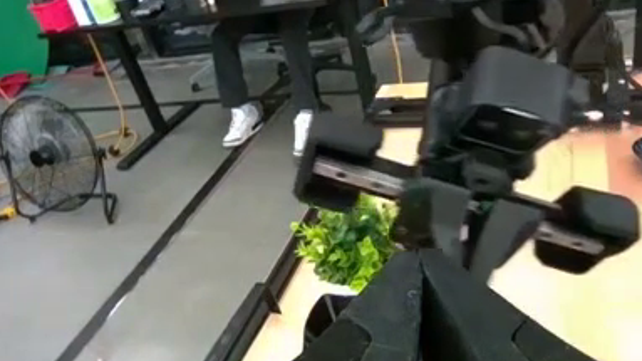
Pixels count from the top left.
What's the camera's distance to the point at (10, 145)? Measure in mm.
2296 millimeters, roughly.
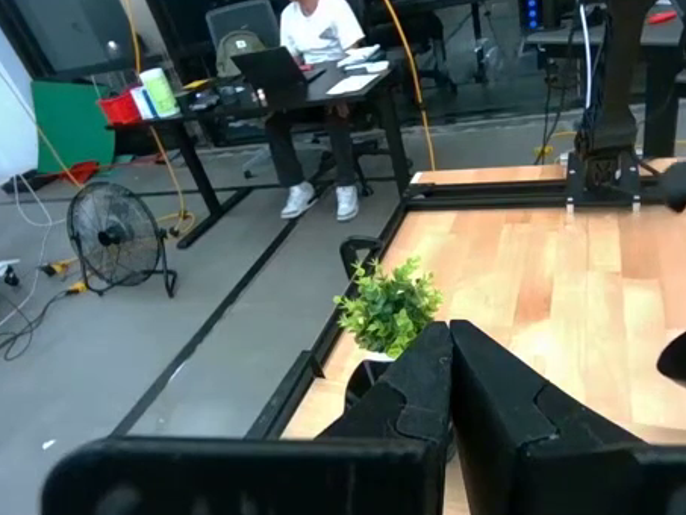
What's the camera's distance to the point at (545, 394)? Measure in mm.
67 millimeters, roughly.
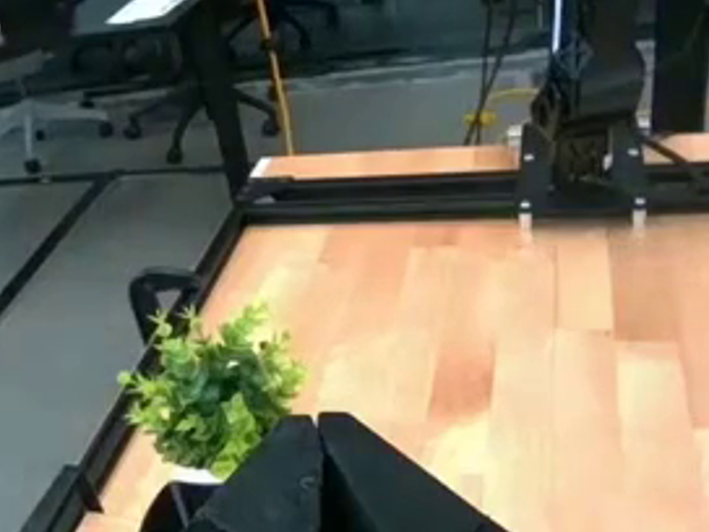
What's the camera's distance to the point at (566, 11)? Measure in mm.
787 millimeters, roughly.
